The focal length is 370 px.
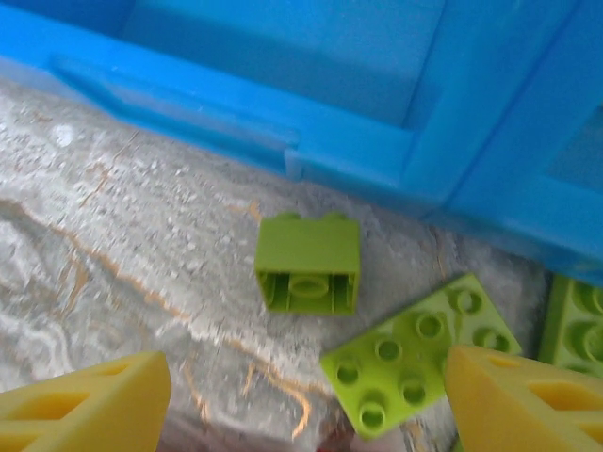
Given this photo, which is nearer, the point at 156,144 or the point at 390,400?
the point at 390,400

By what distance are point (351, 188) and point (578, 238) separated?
0.06 metres

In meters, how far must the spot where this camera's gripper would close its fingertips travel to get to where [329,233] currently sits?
0.04

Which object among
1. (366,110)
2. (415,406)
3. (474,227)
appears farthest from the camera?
(366,110)

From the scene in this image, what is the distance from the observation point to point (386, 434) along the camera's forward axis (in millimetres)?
134

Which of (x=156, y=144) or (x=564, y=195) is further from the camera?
(x=156, y=144)

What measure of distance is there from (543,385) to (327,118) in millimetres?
73

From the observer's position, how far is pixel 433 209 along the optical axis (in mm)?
97

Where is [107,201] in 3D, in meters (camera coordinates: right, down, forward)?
(-0.082, -0.011, 0.153)

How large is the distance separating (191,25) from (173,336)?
130 millimetres

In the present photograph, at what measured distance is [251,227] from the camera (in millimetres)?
147

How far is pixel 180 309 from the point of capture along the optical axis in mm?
146

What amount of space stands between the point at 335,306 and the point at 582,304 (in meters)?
0.08

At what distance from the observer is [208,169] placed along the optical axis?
15.1cm

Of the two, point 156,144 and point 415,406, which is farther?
point 156,144

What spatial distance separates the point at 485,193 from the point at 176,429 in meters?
0.14

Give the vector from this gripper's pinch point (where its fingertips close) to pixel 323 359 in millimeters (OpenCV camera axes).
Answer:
(6, 12, 37)

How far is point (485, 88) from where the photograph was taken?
0.07 meters

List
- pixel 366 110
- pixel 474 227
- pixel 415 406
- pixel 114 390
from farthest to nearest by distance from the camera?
1. pixel 366 110
2. pixel 415 406
3. pixel 474 227
4. pixel 114 390

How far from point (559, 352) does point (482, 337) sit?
2.5cm

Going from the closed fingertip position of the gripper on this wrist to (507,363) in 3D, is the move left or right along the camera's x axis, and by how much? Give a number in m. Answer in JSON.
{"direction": "right", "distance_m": 0.043}

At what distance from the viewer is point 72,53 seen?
0.10m

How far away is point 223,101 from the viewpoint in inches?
3.71

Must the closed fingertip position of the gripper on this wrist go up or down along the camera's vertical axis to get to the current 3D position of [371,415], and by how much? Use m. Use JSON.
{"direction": "down", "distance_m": 0.030}

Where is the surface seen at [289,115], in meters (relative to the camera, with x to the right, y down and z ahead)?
(-0.003, -0.028, 0.092)

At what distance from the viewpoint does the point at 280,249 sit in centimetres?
11.3

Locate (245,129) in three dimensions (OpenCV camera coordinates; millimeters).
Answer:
(-15, -26, 98)
